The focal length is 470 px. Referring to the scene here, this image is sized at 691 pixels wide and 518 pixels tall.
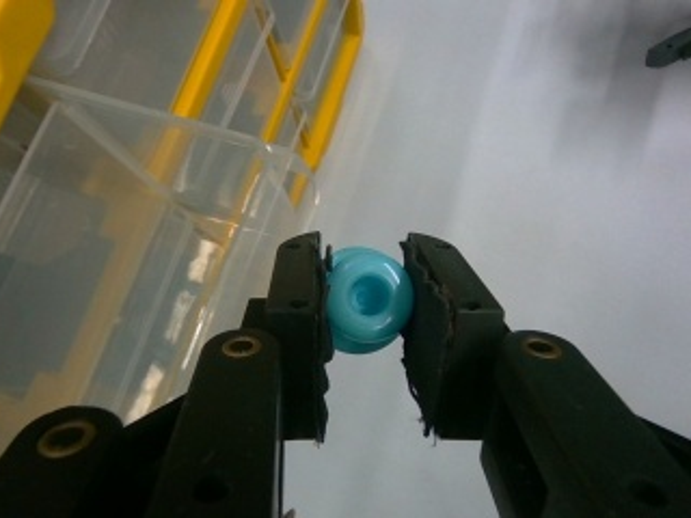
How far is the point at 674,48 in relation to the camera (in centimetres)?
34.3

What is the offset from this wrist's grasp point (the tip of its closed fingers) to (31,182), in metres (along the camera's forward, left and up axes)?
(0.014, 0.092, 0.029)

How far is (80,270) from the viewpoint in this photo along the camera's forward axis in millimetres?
165

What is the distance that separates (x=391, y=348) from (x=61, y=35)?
1.036ft

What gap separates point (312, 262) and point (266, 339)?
1.00 inches

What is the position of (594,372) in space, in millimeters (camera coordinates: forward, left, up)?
(69, -36, -16)

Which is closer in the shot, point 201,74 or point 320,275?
point 320,275

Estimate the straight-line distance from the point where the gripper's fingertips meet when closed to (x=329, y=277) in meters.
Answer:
0.017

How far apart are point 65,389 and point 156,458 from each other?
0.141 metres

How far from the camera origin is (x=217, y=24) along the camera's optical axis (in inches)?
8.70

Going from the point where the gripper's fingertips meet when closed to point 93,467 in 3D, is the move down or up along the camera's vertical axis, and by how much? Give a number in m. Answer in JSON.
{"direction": "down", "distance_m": 0.017}

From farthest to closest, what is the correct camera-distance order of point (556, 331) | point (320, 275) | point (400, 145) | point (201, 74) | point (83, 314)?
point (400, 145) → point (556, 331) → point (201, 74) → point (83, 314) → point (320, 275)

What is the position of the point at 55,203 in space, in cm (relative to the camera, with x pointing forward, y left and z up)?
(14.0, 9.0, 1.7)

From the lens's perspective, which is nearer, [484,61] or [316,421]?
[316,421]

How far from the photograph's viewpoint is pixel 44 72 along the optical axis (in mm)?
130

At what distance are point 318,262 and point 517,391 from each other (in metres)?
0.047

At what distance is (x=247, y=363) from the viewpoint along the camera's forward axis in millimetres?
69

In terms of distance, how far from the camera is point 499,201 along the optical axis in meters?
0.412

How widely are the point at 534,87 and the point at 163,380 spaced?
0.398 m

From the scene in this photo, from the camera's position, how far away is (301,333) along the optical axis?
0.256 ft

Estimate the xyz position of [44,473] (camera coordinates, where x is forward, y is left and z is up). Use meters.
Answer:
(0.051, 0.034, -0.024)

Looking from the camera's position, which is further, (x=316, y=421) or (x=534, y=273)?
(x=534, y=273)

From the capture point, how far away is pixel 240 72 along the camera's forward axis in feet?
0.797

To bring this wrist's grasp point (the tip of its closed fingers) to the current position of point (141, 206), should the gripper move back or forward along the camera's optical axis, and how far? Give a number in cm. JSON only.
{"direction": "forward", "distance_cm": 7.7}

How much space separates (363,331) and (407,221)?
327 mm

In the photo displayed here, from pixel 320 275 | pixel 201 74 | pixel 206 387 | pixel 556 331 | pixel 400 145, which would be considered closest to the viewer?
pixel 206 387

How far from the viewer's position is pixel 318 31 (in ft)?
1.116
